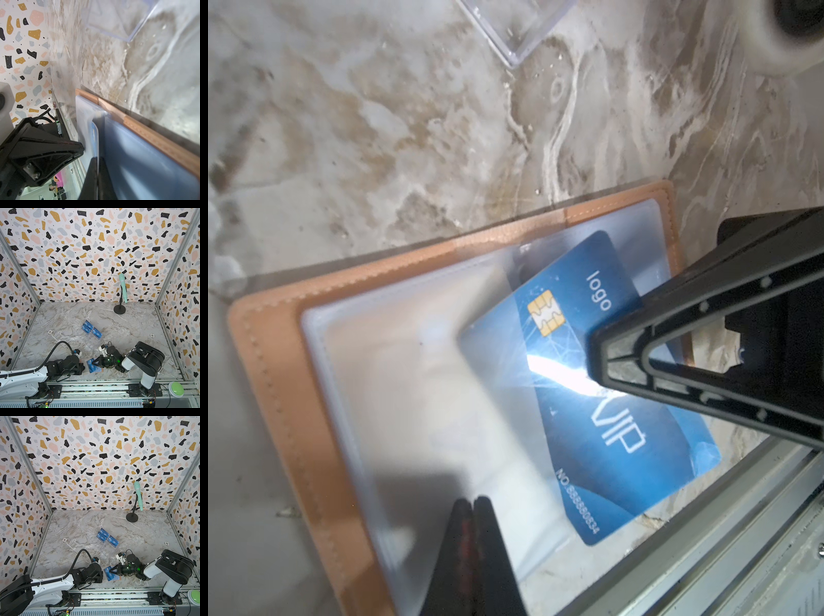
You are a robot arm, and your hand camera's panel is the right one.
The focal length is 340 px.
Q: Let me know whether the pink card holder @ 283,406 is farther from the camera than 12 cm. Answer in JSON.
A: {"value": false}
Q: camera-to-blue card @ 614,427 minus camera-to-point 403,276 in cm? Answer in JSON.
A: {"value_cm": 2.3}
Q: Compute the depth of point 743,419 in camera coordinates. (Unit: cm) Answer in JSON.
A: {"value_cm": 11.0}
Q: What is the distance between the camera and point 445,153 in cm? Answer in JSON.
A: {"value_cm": 10.2}
Q: how far is the blue card @ 614,427 from the pink card holder @ 283,406 in real life
(Unit: cm) Answer in JSON.
A: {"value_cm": 9.8}
